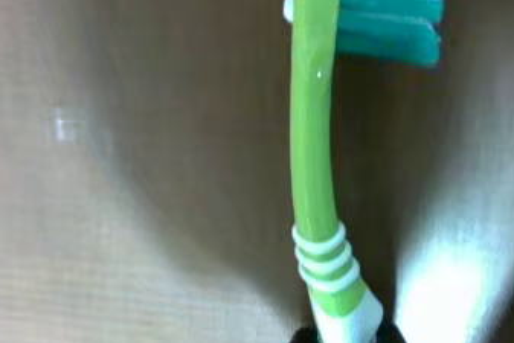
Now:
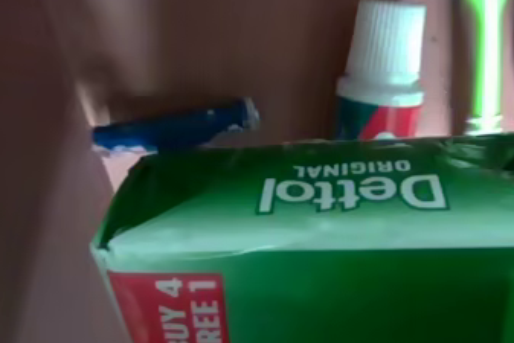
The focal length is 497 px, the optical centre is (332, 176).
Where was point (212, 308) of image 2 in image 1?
moved
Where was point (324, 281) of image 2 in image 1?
moved
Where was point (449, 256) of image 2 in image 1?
moved
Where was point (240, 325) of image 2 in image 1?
moved
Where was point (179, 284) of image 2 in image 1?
out of view
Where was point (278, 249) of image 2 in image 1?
out of view
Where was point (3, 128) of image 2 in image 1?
out of view
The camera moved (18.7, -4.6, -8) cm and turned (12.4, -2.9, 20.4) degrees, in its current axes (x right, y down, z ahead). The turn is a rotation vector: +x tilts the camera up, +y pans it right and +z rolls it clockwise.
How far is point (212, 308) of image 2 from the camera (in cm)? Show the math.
In image 1: it moved, so can't triangulate
Depth by eye ≈ 5.0 cm
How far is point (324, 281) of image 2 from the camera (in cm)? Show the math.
In image 1: it moved, so can't triangulate
Depth by eye ≈ 4.9 cm
